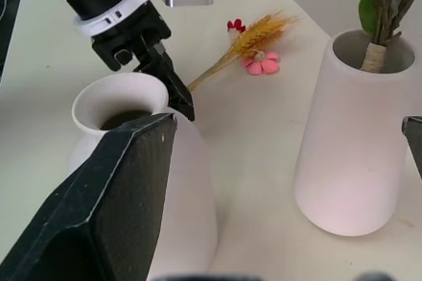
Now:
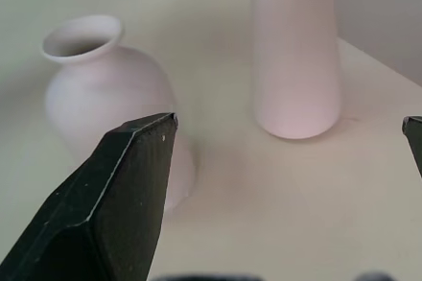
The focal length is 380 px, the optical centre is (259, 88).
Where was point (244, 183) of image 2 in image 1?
[266, 274]
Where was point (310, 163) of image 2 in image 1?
[346, 267]
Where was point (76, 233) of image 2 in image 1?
on the gripper
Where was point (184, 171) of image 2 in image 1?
[204, 250]
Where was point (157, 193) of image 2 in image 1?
on the gripper
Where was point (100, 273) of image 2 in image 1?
on the gripper
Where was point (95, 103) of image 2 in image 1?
hidden
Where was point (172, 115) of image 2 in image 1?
on the gripper
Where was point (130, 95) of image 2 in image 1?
hidden
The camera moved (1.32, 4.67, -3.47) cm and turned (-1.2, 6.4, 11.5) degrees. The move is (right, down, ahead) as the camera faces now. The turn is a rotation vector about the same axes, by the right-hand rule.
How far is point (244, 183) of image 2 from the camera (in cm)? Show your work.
Same point in image 1: (266, 274)
Lens distortion: small
Without the rotation = (266, 274) rotated by (1.2, -6.4, -11.5) degrees = (260, 263)
Disparity in y = 263 - 183 = 80 px
Pixels from centre = 263 - 88 = 175 px
Depth = (focal length * move down - pixels from centre * move ahead) / disparity = (380 * 4.67 - 175 * (-3.47)) / 80 = (1774.6 - (-607.25)) / 80 = 2381.85 / 80 = 29.8 cm
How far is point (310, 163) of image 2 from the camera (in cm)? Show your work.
Same point in image 1: (346, 267)
Lens distortion: small
Without the rotation = (346, 267) rotated by (1.2, -6.4, -11.5) degrees = (334, 237)
Disparity in y = 237 - 163 = 74 px
Pixels from centre = 237 - 88 = 149 px
Depth = (focal length * move down - pixels from centre * move ahead) / disparity = (380 * 4.67 - 149 * (-3.47)) / 74 = (1774.6 - (-517.03)) / 74 = 2291.63 / 74 = 31.0 cm
